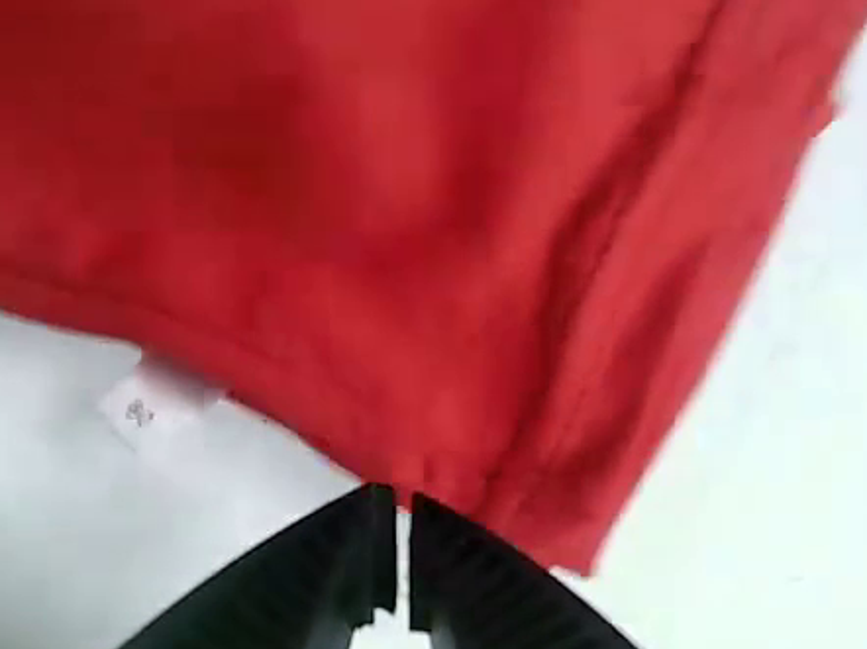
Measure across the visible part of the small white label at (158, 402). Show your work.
Real size ~ 1.5 cm
Opposite edges: (129, 372), (183, 427)
Size in pixels = sqrt((183 - 129)**2 + (427 - 372)**2) = 77 px
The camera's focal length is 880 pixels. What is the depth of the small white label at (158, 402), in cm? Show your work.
Distance = focal length * real size / size in pixels = 880 * 1.5 / 77 = 17.1 cm
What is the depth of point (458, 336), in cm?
16.4
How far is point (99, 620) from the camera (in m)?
0.18
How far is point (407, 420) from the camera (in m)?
0.17
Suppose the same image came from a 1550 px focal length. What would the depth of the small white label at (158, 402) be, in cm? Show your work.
Distance = focal length * real size / size in pixels = 1550 * 1.5 / 77 = 30.2 cm
